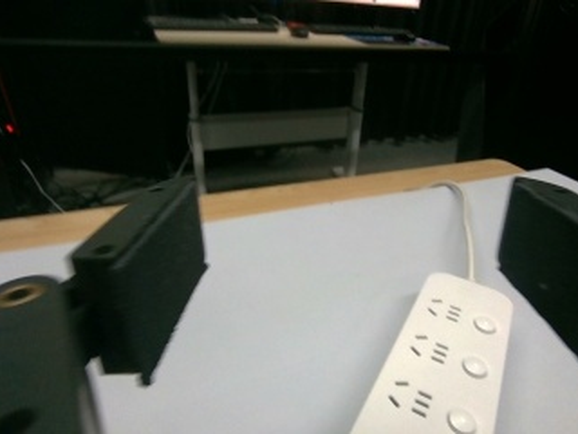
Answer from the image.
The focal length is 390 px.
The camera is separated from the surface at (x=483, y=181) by 556 millimeters.
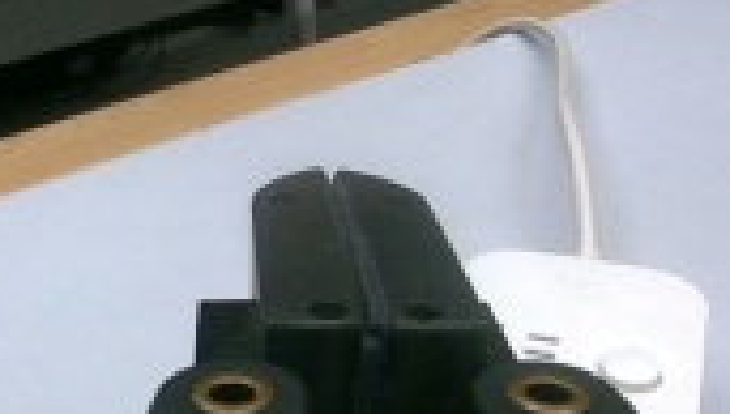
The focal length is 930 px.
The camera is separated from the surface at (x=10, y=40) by 1761 millimeters.
